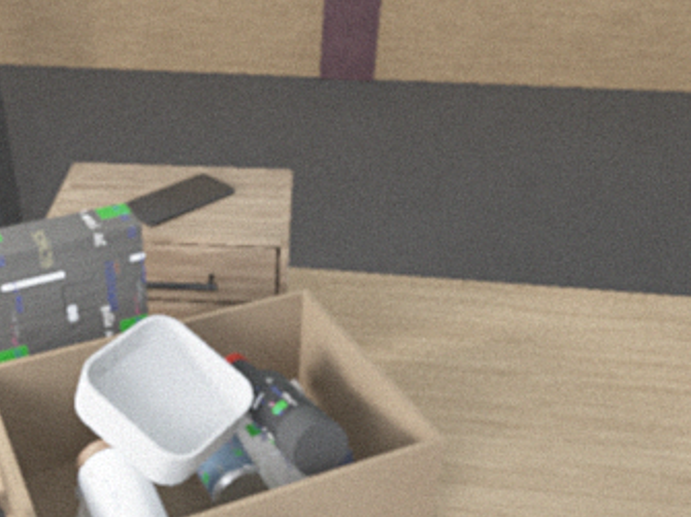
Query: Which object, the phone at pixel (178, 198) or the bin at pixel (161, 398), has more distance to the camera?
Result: Looks like the phone.
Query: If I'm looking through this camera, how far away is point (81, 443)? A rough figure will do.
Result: Its depth is about 40 inches.
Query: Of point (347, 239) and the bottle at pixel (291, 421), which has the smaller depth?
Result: The closer one is the bottle at pixel (291, 421).
